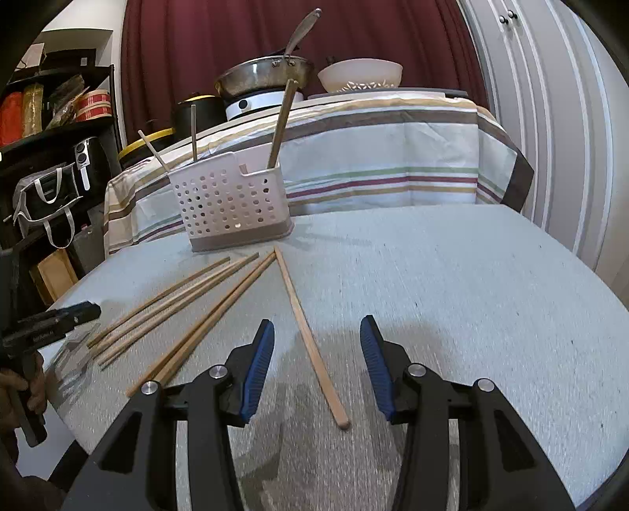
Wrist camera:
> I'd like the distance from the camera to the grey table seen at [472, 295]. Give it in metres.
About 0.171 m from the camera.
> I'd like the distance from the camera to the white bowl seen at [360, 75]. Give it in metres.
About 0.432 m from the camera.
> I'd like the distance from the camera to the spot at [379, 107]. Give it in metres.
About 0.401 m from the camera.
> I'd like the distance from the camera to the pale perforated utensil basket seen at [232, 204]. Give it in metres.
About 0.339 m from the camera.
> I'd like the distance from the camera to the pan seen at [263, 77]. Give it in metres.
About 0.498 m from the camera.
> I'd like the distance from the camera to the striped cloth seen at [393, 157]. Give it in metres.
About 0.446 m from the camera.
